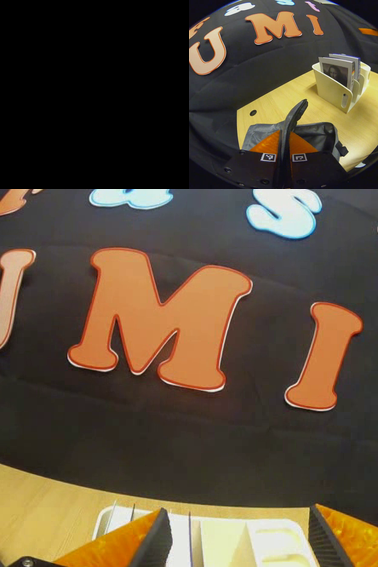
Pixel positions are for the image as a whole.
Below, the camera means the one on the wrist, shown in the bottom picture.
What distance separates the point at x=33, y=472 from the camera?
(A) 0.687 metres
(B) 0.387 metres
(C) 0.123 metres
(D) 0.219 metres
(A)
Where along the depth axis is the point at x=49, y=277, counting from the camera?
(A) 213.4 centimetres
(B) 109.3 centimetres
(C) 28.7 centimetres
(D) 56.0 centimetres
(D)
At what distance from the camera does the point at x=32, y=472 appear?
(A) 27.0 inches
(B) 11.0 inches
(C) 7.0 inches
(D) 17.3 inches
(A)
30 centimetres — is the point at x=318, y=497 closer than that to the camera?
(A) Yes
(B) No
(B)
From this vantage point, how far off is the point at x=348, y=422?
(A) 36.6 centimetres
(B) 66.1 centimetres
(B)
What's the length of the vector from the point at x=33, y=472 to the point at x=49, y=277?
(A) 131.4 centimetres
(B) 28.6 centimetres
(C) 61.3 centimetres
(C)
